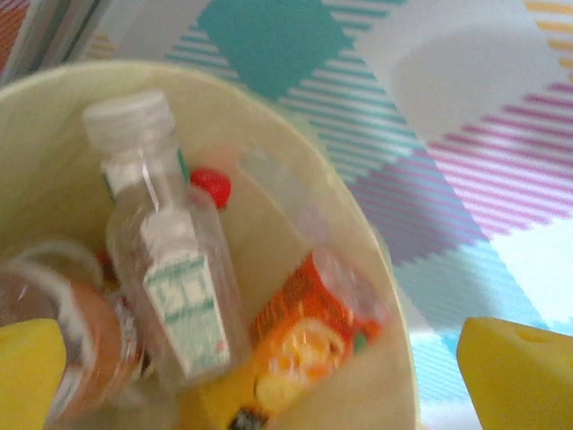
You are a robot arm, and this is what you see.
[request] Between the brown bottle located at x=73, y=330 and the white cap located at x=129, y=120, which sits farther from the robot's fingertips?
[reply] The white cap.
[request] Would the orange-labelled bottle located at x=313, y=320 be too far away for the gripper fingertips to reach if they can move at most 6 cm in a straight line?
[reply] Yes.
